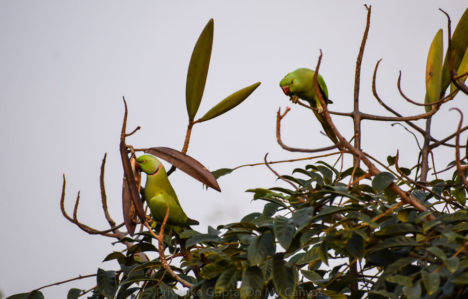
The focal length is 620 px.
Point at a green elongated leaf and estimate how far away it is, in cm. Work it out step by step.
Position in the image: (198, 70)
Edge pixels: (189, 119), (209, 19)
Size in the image = sqrt((209 - 189)**2 + (119 - 19)**2) = 102 px
Actual size ~ 18.5 cm
Depth = focal length * actual size / size in the image = 620 * 18.5 / 102 = 112.5 cm
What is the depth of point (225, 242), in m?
0.997
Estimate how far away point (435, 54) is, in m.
1.203
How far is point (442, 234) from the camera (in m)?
0.847
